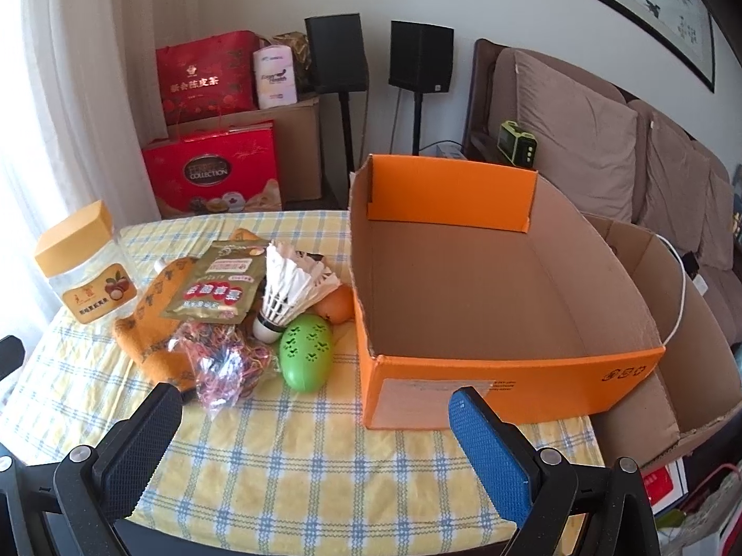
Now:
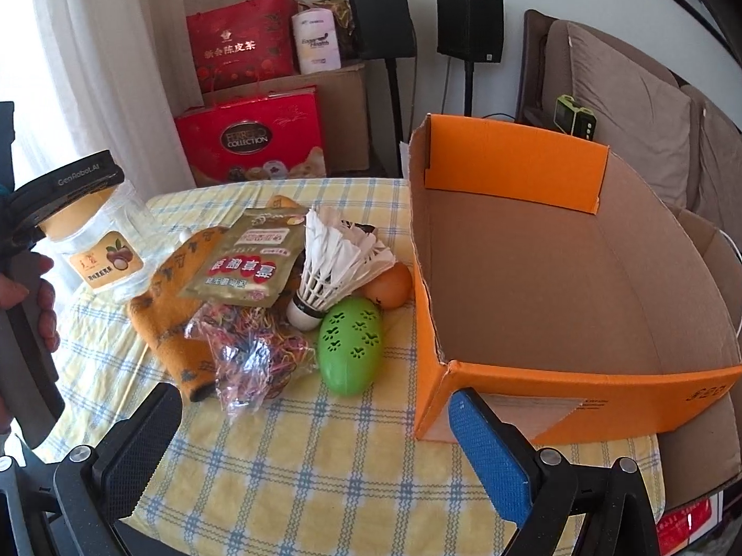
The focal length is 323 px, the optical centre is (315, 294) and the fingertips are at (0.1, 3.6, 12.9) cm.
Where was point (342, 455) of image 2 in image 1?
[305, 441]
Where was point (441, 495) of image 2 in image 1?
[389, 468]
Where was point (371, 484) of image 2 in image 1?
[330, 462]
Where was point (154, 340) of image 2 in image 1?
[139, 356]
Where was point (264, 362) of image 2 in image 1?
[236, 368]
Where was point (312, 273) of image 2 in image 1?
[272, 295]
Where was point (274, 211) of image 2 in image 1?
[238, 243]
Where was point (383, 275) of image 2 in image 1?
[330, 295]
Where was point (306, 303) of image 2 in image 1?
[268, 320]
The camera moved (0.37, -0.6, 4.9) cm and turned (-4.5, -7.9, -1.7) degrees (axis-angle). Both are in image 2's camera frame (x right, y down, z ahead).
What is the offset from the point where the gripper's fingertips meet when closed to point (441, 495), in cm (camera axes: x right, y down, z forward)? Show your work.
In image 1: (389, 468)
Lens distortion: too large to triangulate
Depth by eye ≈ 14.2 cm
Right of the camera ≈ 6.9 cm
Down from the camera ≈ 11.1 cm
Offset = (right, down, depth) − fingertips = (6.9, 11.1, 14.2) − (0.1, 3.6, 12.9) = (6.8, 7.5, 1.3) cm
If I closed now, would that point be between the fingertips? no
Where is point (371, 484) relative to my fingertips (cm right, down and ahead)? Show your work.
In image 1: (330, 462)
Lens distortion: too large to triangulate
Depth by eye ≈ 15.4 cm
Right of the camera ≈ 3.1 cm
Down from the camera ≈ 10.5 cm
Offset = (right, down, depth) − fingertips = (3.1, 10.5, 15.4) − (0.1, 3.6, 12.9) = (3.0, 6.9, 2.5) cm
If I closed now, would that point be between the fingertips? no
